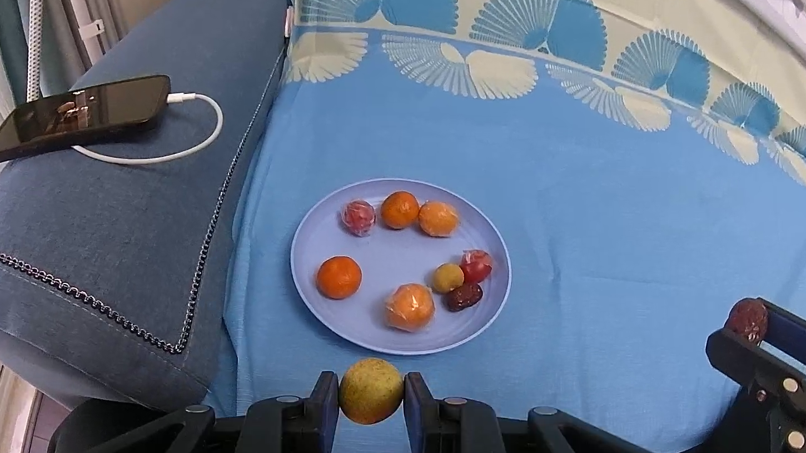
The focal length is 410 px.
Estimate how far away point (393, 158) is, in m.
0.480
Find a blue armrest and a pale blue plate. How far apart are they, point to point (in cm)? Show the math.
Blue armrest: at (86, 272), depth ≈ 20.6 cm
Pale blue plate: at (389, 257), depth ≈ 38.9 cm
Gap across the image ≈ 18.9 cm
Depth gap = 38.9 - 20.6 = 18.3 cm
Straight-line distance = √(gap across the image² + depth gap²) = √(18.9² + 18.3²) = 26.3 cm
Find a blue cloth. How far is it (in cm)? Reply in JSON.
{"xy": [633, 234], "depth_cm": 43.1}
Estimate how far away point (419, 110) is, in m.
0.543
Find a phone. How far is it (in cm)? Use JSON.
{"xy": [93, 114], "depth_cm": 24.5}
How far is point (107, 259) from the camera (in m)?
0.220
